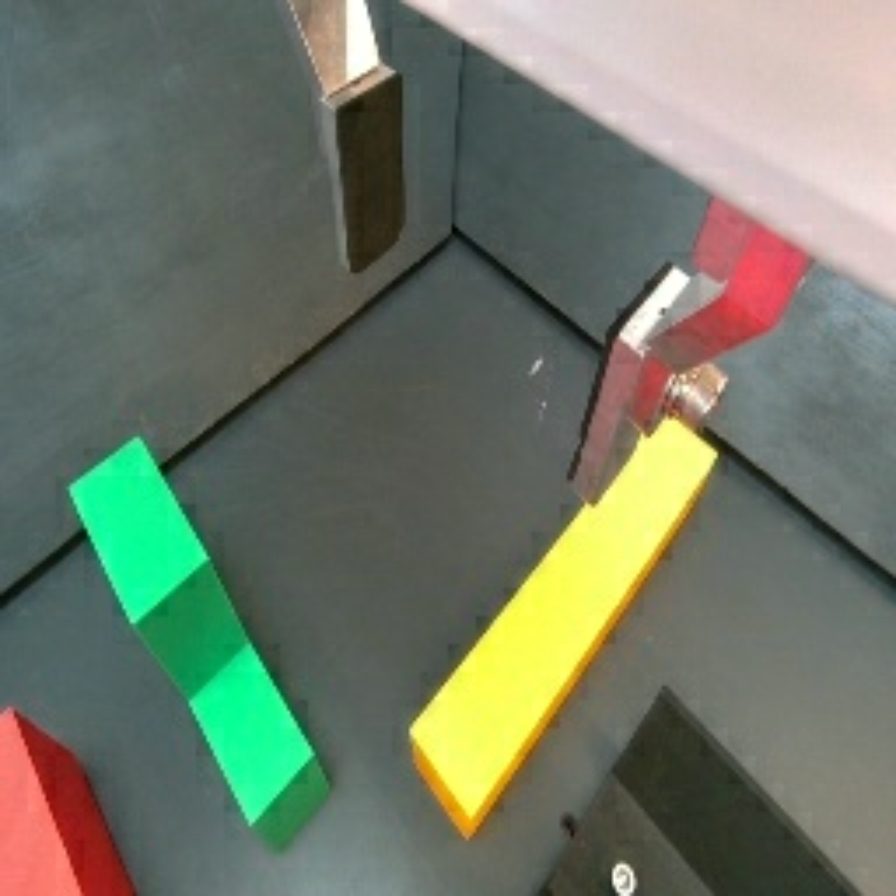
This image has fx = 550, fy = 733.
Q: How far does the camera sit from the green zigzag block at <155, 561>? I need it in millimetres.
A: 200 millimeters.
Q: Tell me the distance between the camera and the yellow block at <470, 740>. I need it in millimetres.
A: 231 millimeters.
